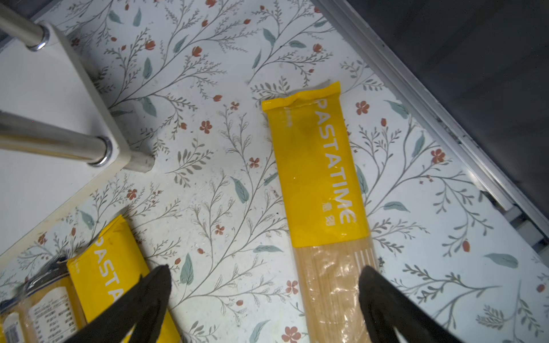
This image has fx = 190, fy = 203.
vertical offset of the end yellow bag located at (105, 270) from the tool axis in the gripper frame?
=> down 10.7 centimeters
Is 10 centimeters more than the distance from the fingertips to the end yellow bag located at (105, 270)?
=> nope
